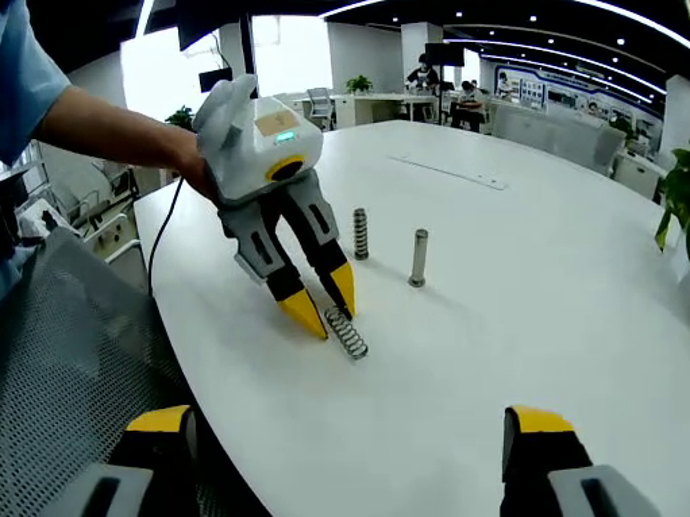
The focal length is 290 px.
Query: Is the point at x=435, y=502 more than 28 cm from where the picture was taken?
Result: No
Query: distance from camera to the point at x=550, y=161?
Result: It's 72.0 cm away.
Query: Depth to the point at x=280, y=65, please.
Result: Roughly 403.5 cm from the viewpoint.
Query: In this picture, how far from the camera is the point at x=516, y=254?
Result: That's 31.1 cm.
